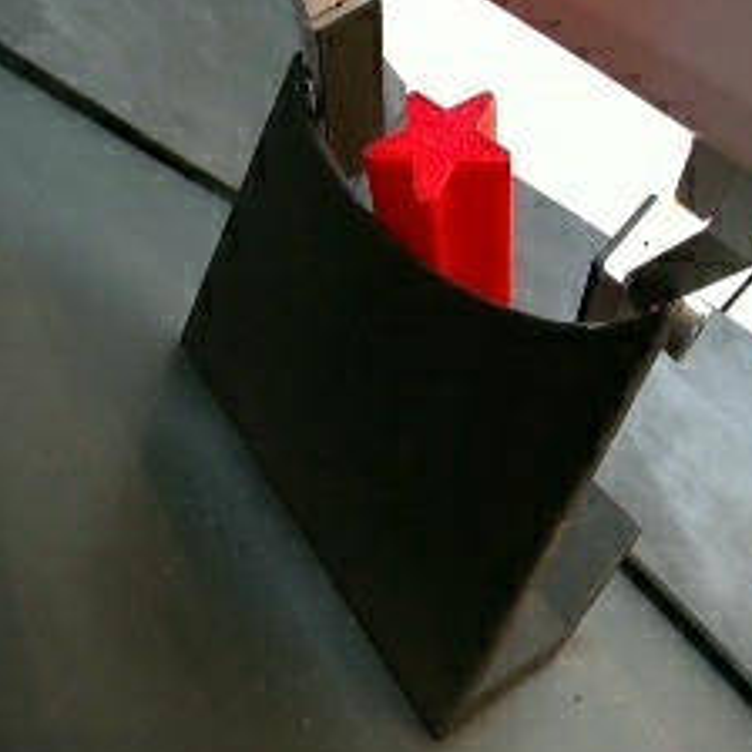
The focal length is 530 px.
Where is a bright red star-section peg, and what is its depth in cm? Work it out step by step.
Location: (441, 182)
Opposite edges: (374, 198), (508, 198)
Size in the image = 508 - 374 = 134 px
True size ≈ 3.2 cm
Distance = focal length · true size / size in the image = 530 · 3.2 / 134 = 12.7 cm
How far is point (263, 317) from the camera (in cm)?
14.5
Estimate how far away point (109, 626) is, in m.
0.076
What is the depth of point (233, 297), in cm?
15.2
